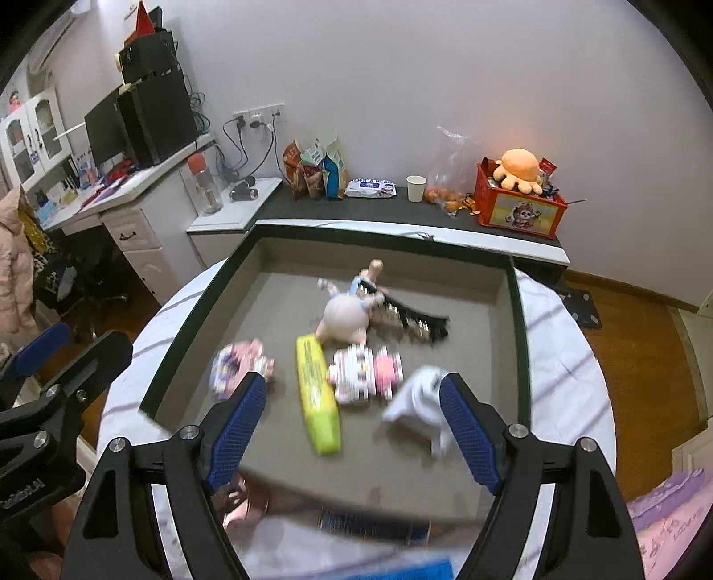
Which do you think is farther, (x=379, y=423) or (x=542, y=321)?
(x=542, y=321)

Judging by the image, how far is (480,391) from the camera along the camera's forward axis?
0.213m

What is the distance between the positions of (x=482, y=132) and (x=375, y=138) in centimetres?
42.1

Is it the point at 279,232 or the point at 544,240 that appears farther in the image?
the point at 544,240

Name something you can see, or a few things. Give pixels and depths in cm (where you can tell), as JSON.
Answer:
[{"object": "black-rimmed grey tray", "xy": [383, 234], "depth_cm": 26.8}, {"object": "dark counter", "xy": [401, 209], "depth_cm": 95.7}, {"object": "red crate", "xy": [519, 207], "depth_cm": 78.4}, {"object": "black flowered hair clip", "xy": [414, 319], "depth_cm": 24.3}, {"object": "yellow box", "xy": [317, 393], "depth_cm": 20.8}, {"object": "pastel block ring", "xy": [235, 364]}]

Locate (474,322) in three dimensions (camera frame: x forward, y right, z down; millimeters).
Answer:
(259, 124, 17)

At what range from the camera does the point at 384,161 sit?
99.8cm

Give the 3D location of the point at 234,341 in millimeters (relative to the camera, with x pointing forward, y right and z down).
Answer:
(264, -120, 36)

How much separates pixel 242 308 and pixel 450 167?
0.904 metres

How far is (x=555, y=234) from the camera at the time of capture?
2.719 ft

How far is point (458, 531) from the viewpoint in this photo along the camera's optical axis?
5.60 inches

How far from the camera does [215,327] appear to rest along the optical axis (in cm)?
25.3

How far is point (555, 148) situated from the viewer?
73.3cm

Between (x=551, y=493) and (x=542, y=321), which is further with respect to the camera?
(x=542, y=321)

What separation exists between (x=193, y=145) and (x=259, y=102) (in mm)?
327

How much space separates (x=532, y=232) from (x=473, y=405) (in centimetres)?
103.3

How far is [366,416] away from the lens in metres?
0.209

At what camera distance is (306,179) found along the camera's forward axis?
3.253ft
